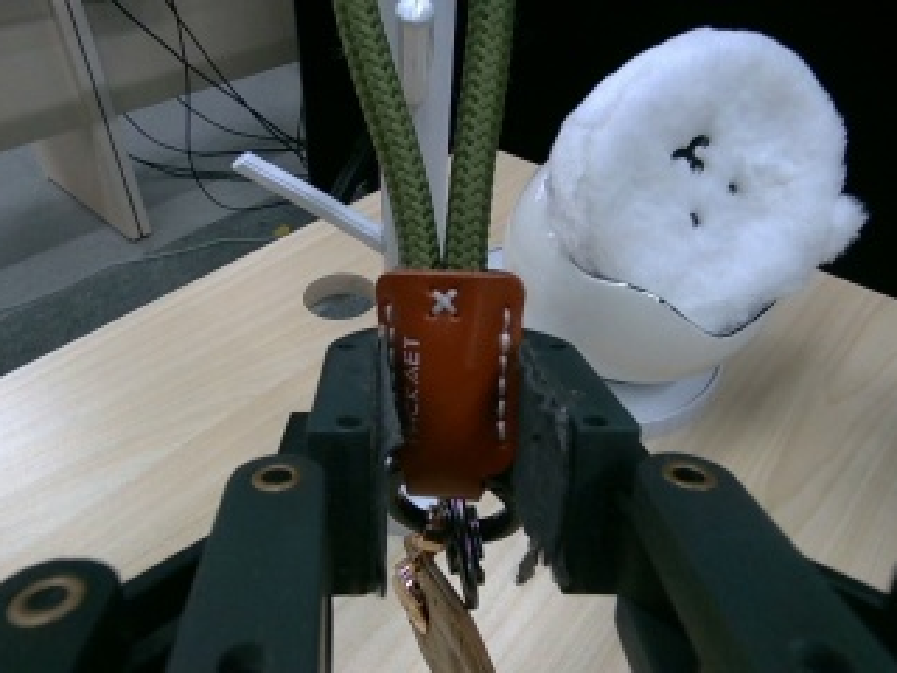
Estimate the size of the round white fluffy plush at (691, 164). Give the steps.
Real span ≈ 12.5 cm
Edge pixels: (626, 67), (778, 296)
Span in the image = √((778 - 626)² + (296 - 67)²) = 275 px
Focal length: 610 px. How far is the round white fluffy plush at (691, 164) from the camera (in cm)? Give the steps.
Depth = focal length · real span / span in the image = 610 · 12.5 / 275 = 27.7 cm
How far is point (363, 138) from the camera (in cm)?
142.1
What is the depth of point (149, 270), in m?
1.50
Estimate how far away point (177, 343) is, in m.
0.36
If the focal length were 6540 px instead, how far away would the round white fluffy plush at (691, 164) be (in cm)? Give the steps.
Depth = focal length · real span / span in the image = 6540 · 12.5 / 275 = 297.3 cm
